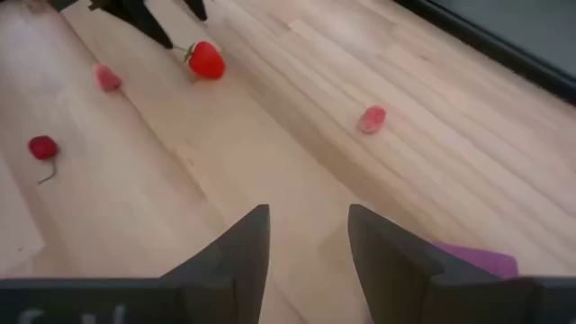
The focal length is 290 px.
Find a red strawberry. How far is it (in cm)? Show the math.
Location: (371, 122)
Opposite edges: (364, 132), (381, 107)
Size in pixels = sqrt((381 - 364)^2 + (132 - 107)^2) = 30 px
True size: about 3.2 cm
Depth = focal length * true size / size in pixels = 290 * 3.2 / 30 = 30.9 cm
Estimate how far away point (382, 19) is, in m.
0.414
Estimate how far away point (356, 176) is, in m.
0.299
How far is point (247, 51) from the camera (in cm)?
38.5
